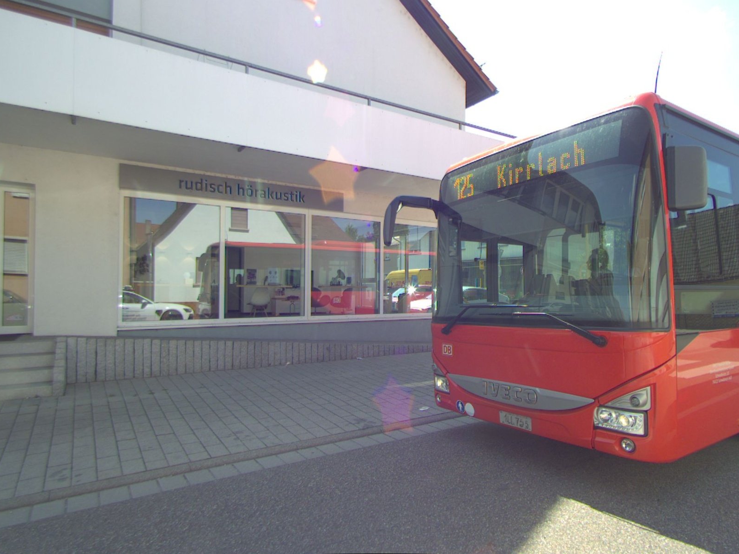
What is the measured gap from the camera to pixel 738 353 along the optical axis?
12.7 feet

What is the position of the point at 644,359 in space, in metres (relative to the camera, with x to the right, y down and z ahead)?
(1.93, 0.56, 3.14)

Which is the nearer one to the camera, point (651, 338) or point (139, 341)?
point (651, 338)

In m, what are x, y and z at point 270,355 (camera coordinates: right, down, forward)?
(-1.82, 1.39, 8.42)

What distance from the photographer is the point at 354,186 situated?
10111 mm

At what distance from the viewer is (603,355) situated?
131 inches

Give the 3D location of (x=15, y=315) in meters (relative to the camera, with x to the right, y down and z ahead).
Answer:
(-5.77, 0.60, 7.57)

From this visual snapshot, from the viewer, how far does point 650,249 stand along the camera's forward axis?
327 cm

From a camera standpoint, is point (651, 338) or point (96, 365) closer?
point (651, 338)

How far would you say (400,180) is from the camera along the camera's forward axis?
9.30m

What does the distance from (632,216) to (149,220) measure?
12.1 m

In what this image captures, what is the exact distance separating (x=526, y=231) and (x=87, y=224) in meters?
7.23

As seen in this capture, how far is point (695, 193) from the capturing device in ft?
10.3

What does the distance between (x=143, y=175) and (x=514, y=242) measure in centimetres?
647

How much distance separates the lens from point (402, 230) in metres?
13.5

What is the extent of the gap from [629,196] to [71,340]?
738cm

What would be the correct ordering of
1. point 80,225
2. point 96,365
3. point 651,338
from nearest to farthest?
point 651,338, point 96,365, point 80,225

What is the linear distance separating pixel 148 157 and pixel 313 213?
3436 mm

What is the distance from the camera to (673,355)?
3.22 metres

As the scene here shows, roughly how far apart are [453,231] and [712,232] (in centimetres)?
241

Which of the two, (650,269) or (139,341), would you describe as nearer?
(650,269)

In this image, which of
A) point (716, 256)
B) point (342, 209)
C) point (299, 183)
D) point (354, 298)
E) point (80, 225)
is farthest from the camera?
point (354, 298)

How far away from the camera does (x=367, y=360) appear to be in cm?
891
